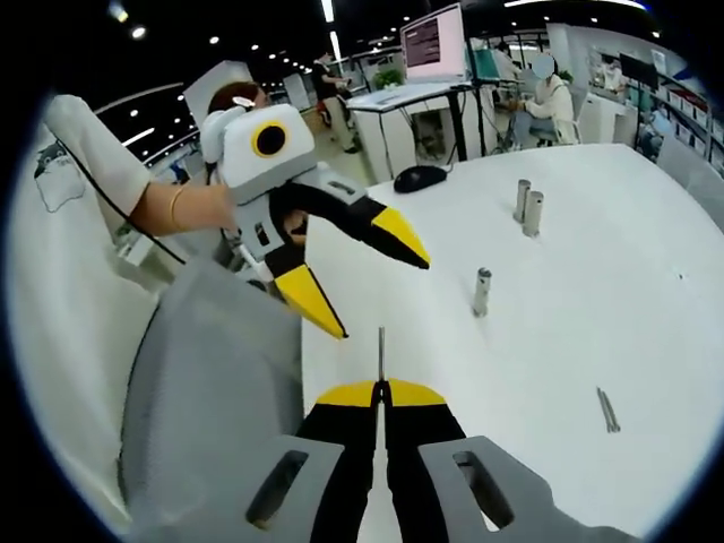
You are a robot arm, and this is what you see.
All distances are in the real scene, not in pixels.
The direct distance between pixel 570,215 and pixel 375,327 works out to 14.1 inches.
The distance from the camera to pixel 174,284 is 7.3 inches.
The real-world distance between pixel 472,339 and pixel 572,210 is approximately 11.9 inches.
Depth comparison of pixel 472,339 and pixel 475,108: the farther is pixel 475,108.
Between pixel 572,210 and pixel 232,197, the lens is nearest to pixel 232,197.
